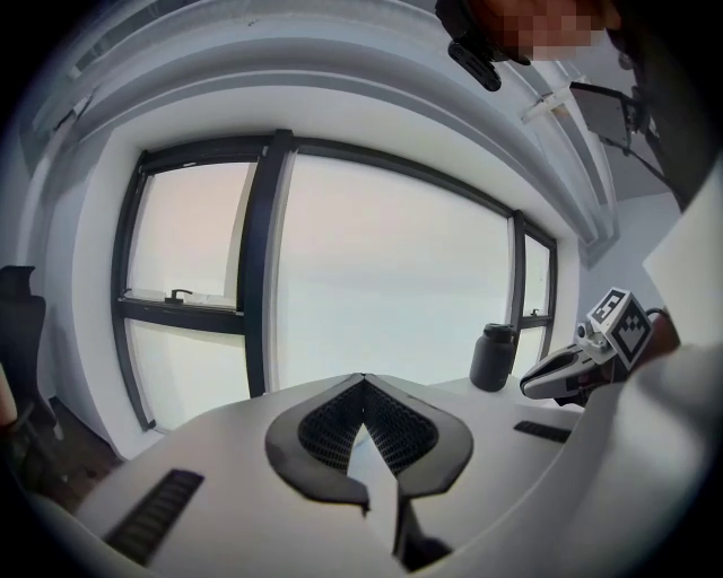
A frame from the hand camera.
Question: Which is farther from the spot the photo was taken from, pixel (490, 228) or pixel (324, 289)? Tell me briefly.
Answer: Pixel (490, 228) is deeper.

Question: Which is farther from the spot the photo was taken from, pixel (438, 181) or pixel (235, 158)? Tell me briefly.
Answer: Pixel (438, 181) is deeper.

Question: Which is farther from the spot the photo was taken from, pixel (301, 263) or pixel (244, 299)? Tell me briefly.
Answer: Pixel (301, 263) is deeper.

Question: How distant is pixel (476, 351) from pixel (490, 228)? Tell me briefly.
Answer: I'd say 37.8 inches.

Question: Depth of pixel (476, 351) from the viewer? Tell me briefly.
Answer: That's 20.1 inches.

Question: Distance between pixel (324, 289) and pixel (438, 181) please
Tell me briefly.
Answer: Around 34.6 inches, point to point.

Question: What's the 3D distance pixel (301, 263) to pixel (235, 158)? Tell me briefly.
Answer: Looks like 23.5 inches.

